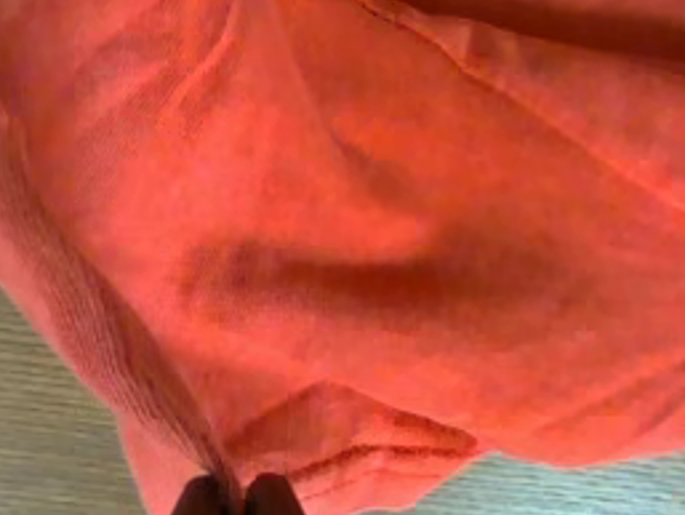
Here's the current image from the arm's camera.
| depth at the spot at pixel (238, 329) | 18.0 centimetres |
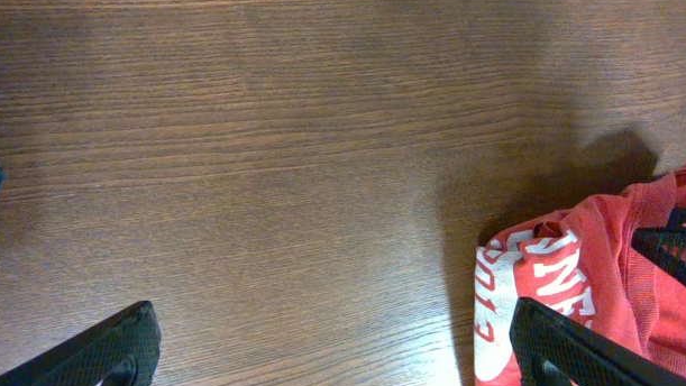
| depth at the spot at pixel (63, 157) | 21.3 centimetres |
